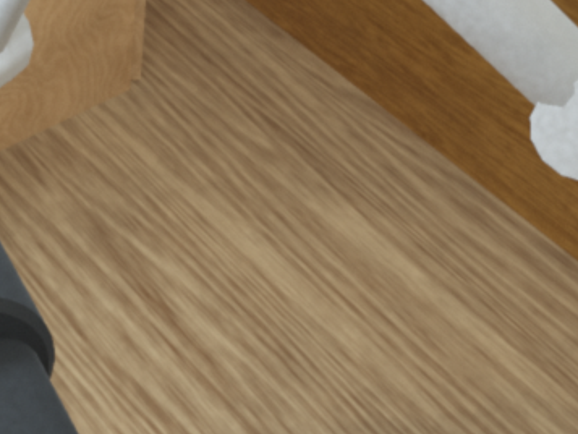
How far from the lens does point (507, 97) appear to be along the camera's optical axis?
3.772ft

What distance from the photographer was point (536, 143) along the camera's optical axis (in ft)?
2.456

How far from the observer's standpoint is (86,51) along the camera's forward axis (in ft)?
3.451

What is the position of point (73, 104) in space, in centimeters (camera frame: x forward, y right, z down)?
(106.5, -15.0, -7.9)

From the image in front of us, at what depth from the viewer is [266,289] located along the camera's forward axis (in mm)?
925

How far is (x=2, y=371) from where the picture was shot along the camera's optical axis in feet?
1.404

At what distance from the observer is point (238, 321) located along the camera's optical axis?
89.6cm

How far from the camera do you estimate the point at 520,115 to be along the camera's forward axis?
1.142 metres

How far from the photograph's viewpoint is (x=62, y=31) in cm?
102.2

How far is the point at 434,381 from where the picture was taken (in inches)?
34.21
